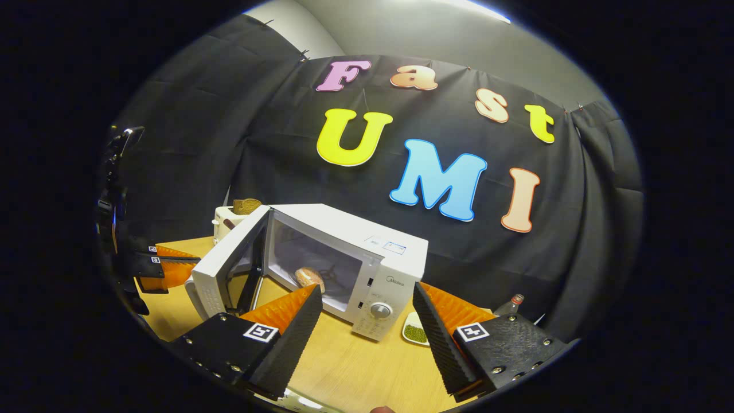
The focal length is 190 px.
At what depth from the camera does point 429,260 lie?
0.673 metres

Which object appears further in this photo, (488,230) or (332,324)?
(488,230)

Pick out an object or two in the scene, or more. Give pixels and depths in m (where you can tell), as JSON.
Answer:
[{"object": "white box-shaped microwave oven", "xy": [350, 260]}, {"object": "round brown bread roll", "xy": [309, 277], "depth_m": 0.413}]

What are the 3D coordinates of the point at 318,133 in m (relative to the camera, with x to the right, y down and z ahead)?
(-0.241, -0.429, 0.798)

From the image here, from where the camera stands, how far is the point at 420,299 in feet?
0.405

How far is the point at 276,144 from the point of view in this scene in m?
0.845

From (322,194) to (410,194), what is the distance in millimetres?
385

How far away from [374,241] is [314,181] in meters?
0.545

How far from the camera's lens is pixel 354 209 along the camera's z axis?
762 mm

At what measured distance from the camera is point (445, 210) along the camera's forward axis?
0.660 metres

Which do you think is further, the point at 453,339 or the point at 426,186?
the point at 426,186

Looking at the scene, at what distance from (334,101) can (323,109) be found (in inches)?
3.11

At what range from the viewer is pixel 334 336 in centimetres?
30.8

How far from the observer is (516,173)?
573 millimetres

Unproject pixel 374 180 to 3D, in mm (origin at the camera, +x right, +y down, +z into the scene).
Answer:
(29, -141, 739)

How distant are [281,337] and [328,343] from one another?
32.9 centimetres

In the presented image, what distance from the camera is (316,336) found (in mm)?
293

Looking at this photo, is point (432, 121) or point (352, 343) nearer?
point (352, 343)
